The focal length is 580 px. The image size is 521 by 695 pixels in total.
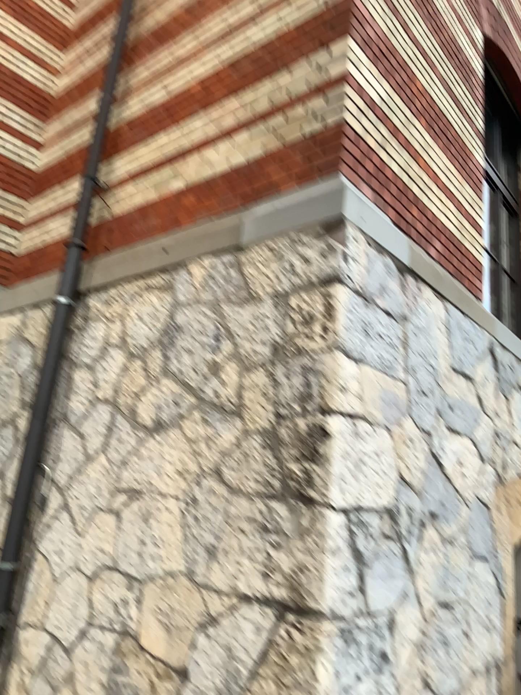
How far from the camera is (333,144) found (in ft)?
9.39

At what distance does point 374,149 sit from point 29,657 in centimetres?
322

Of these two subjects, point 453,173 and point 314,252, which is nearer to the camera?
point 314,252

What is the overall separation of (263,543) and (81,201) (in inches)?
110

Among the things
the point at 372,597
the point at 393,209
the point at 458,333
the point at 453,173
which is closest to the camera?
the point at 372,597

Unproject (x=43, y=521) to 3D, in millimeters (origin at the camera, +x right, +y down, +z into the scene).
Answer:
(-1248, 1046, 3326)

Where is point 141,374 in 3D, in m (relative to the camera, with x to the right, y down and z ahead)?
(-0.63, 0.18, 3.08)

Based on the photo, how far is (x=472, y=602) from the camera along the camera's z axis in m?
3.12

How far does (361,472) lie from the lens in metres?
2.35

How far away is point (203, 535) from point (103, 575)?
2.32ft

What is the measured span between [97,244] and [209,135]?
1.07 meters

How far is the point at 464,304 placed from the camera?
3432 millimetres

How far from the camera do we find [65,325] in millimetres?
3613

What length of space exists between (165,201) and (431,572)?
2.54 m

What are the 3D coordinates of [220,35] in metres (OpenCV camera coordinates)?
(-0.26, -1.98, 3.74)

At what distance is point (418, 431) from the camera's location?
9.32ft

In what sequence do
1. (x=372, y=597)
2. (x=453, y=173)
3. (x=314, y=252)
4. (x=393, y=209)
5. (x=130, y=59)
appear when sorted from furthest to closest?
(x=130, y=59) → (x=453, y=173) → (x=393, y=209) → (x=314, y=252) → (x=372, y=597)

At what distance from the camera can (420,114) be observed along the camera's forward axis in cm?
360

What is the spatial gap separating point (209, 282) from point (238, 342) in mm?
446

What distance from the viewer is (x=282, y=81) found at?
10.5 feet

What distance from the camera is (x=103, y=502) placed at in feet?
9.89

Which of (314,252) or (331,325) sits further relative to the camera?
(314,252)

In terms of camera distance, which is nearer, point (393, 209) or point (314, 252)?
point (314, 252)
